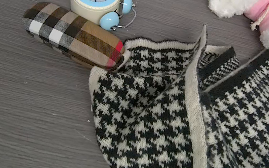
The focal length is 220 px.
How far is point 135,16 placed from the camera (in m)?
0.41

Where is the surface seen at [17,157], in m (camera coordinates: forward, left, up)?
(0.294, 0.146, -0.085)

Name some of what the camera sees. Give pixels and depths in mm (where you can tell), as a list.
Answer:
- houndstooth scarf [164,128]: 275 mm
- plaid glasses case [73,32]

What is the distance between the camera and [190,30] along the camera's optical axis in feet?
1.39

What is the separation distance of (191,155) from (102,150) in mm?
113

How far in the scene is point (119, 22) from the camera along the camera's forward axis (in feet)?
1.31

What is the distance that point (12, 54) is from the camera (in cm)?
34.6

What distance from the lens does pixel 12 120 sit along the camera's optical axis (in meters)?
0.31

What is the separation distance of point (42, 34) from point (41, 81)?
67mm

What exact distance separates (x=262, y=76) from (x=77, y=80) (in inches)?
12.70

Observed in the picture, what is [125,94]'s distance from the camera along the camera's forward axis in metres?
0.31

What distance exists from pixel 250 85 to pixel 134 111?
191 millimetres

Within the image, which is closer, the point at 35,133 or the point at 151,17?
the point at 35,133

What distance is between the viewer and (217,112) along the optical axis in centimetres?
33.6

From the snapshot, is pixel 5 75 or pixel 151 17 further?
pixel 151 17

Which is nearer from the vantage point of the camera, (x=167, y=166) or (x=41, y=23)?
(x=167, y=166)

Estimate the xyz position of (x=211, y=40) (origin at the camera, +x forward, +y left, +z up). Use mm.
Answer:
(425, -154, 82)

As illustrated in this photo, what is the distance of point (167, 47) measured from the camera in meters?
0.39
